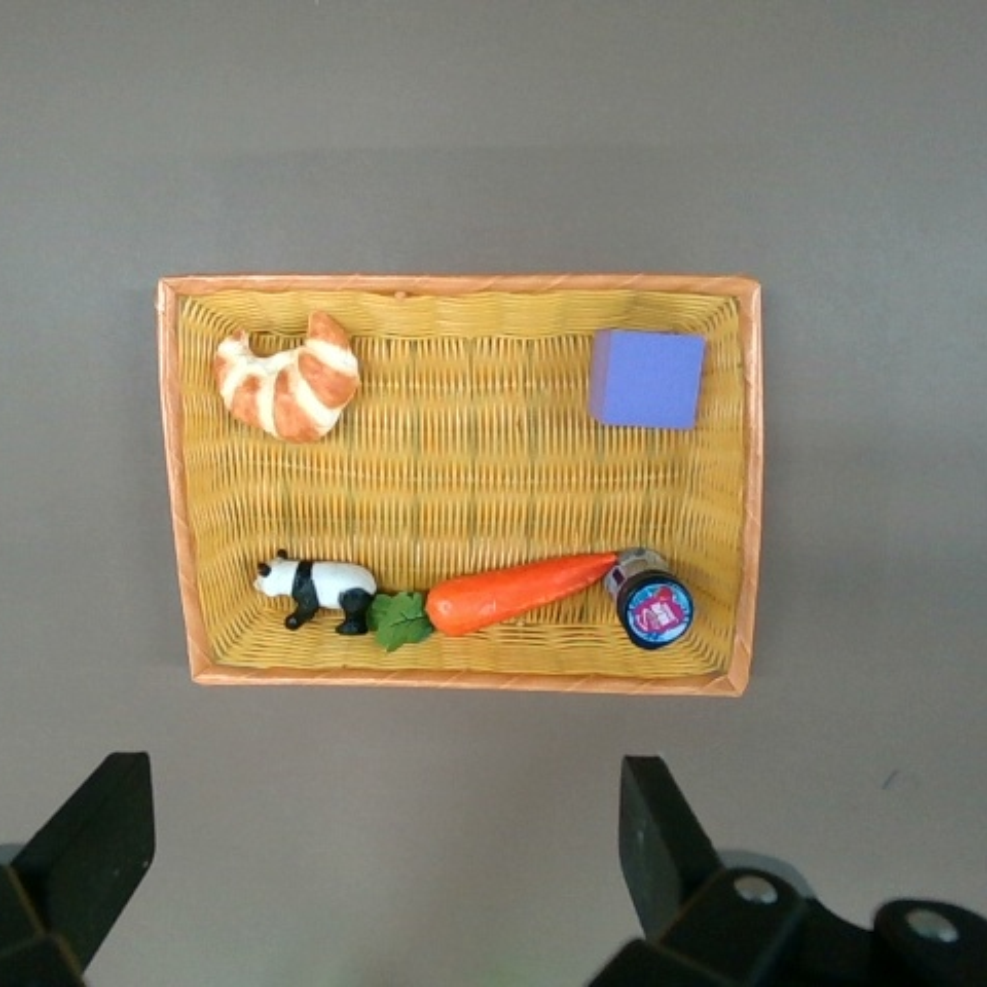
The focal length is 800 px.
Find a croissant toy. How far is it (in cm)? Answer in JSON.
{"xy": [295, 391], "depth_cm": 54.5}
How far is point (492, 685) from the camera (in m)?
0.56
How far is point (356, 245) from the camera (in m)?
0.57
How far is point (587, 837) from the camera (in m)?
0.64
